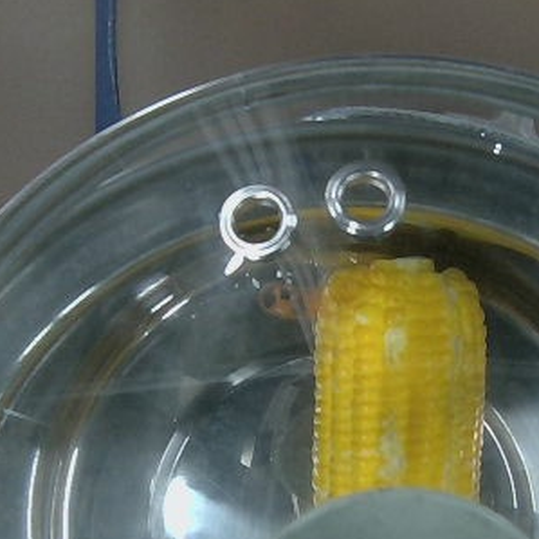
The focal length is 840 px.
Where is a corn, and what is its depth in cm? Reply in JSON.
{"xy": [401, 338], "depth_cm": 23.2}
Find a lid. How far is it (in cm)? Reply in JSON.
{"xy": [89, 455], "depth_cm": 26.4}
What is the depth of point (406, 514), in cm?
16.3
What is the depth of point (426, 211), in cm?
21.0
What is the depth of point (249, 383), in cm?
28.6
